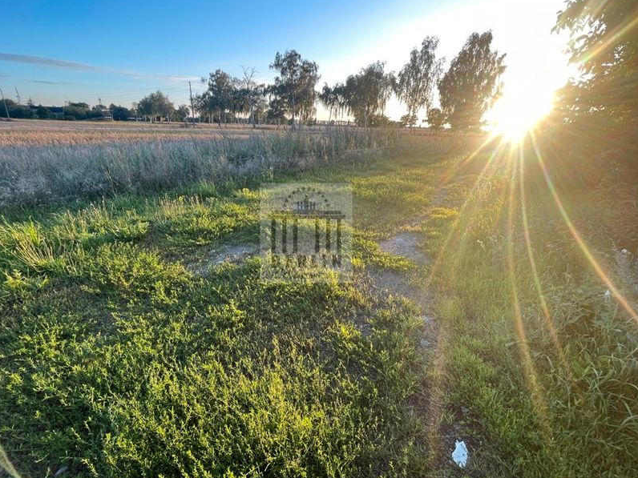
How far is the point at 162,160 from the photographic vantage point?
7.40m

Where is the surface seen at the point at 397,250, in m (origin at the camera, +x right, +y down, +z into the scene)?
(1.22, 0.17, 4.43)

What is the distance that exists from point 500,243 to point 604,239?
1022 millimetres

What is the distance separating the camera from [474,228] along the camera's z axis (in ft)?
15.7

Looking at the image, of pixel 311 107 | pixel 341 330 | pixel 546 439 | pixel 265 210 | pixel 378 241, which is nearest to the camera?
pixel 546 439

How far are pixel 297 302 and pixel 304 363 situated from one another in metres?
0.83

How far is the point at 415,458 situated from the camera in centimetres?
166

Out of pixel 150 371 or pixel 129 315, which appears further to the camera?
pixel 129 315

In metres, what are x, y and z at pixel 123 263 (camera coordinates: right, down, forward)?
(-2.55, 0.31, 3.42)

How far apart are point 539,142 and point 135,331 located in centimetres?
682

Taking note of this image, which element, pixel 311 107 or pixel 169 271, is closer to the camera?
pixel 169 271

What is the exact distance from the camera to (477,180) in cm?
894

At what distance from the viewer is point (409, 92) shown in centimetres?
2761

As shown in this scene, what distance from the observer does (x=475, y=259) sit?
156 inches

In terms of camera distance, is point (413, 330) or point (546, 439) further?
point (413, 330)

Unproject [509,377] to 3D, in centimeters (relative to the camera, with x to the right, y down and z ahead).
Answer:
(142, 104, 216)

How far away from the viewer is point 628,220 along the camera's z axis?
3.48 metres

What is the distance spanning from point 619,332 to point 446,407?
4.65 feet

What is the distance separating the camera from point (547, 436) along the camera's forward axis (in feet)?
5.73

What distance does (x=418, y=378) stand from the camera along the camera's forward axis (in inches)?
86.1

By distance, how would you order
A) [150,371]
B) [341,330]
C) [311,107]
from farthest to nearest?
[311,107]
[341,330]
[150,371]

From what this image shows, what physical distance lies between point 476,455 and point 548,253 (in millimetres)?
2912

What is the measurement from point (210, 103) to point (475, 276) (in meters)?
59.2
